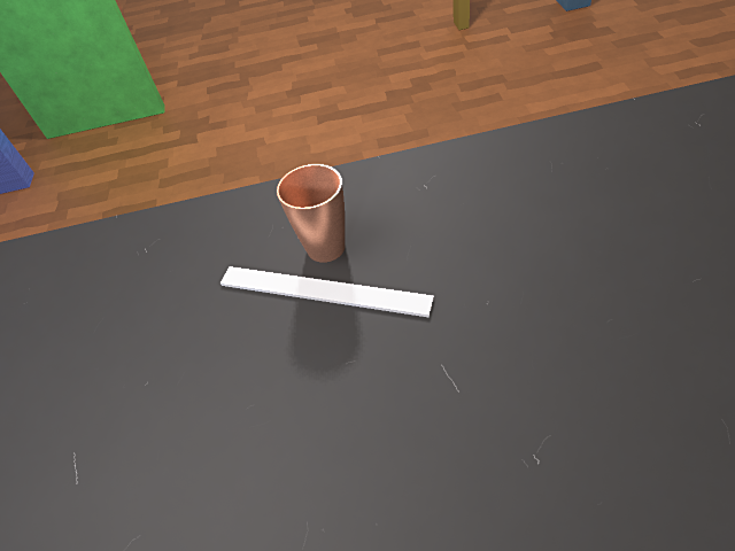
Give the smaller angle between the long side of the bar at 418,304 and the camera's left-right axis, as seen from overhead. 16 deg
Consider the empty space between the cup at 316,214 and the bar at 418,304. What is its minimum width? 2 centimeters
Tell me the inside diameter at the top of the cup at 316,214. 5 centimeters
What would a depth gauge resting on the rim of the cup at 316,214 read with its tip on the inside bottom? 7 centimeters
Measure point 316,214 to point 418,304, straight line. 11 centimeters
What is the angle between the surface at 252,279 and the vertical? 90 deg
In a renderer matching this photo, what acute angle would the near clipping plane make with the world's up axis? 50 deg
